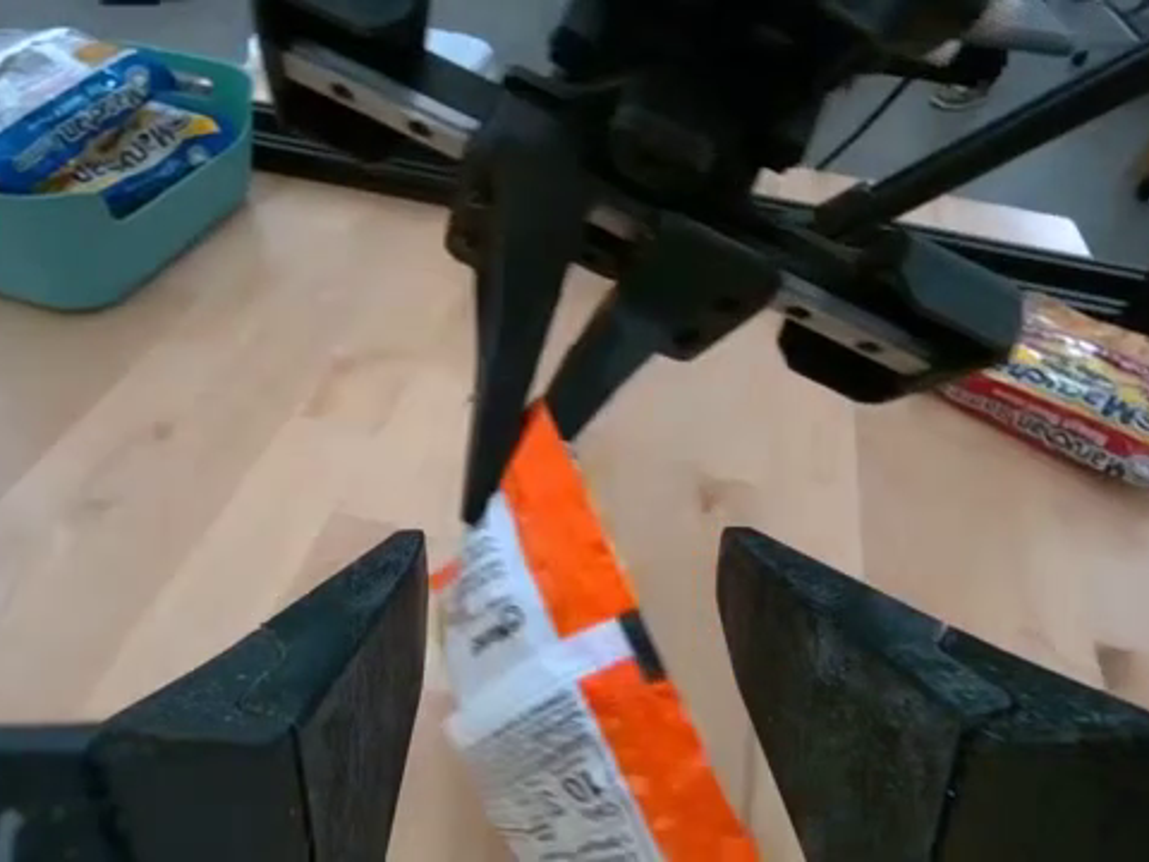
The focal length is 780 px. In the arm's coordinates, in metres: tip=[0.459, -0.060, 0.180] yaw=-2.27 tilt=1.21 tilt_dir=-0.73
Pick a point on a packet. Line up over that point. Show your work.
Packet: at (573, 733)
Going straight down, the gripper lands at: (523, 800)
Gap right in the picture ≈ 0.008 m
Gap up in the picture ≈ 0.005 m
Picture right, in the arm's axes = (cos(yaw), sin(yaw)) = (cos(-2.27), sin(-2.27)) = (-0.644, -0.765)
Picture up, in the arm's axes = (-sin(yaw), cos(yaw)) = (0.765, -0.644)
Move = gap right × picture right + gap up × picture up = 0.008 × (-0.644, -0.765) + 0.005 × (0.765, -0.644) = (-0.001, -0.009) m
Target = tip + move = (0.459, -0.060) + (-0.001, -0.009) = (0.458, -0.069) m
Length of the move = √((-0.001)² + (-0.009)²) = 0.009 m
Already lined up (within 0.02 m)? 0.009 < 0.02, so yes
